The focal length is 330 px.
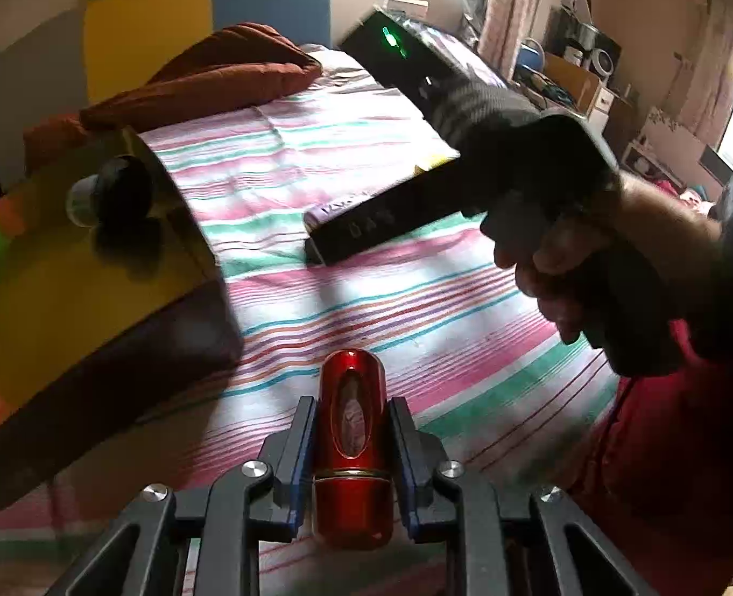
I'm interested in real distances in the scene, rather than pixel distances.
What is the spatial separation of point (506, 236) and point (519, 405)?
3.85 inches

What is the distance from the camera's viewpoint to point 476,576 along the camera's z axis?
1.63 inches

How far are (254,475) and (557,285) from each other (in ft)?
0.467

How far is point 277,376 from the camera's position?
0.499 ft

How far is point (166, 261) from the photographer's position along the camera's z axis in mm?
191

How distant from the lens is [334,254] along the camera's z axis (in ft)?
0.481

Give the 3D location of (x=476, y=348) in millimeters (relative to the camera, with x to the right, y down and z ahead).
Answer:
(64, 29, 184)

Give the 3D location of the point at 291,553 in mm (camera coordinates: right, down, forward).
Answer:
(-29, 102, 102)

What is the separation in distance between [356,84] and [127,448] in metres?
0.668

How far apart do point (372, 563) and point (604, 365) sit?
19.8 cm

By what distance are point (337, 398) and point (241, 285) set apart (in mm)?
109

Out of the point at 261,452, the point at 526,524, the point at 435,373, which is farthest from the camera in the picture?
the point at 435,373

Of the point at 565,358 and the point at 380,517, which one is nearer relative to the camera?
the point at 380,517

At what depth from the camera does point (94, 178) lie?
0.173 m

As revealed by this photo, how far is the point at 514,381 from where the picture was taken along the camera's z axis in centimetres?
17.2

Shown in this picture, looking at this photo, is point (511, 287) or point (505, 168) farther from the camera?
point (511, 287)

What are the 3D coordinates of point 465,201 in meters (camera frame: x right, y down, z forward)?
(0.035, -0.034, 0.111)

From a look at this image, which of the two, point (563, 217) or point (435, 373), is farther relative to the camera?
point (435, 373)

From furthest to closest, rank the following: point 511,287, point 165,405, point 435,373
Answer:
point 511,287 → point 435,373 → point 165,405

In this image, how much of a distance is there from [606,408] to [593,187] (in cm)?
15.7

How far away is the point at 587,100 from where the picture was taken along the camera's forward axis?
1.458 metres

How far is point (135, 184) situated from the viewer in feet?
0.625

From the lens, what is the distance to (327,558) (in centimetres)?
10.3
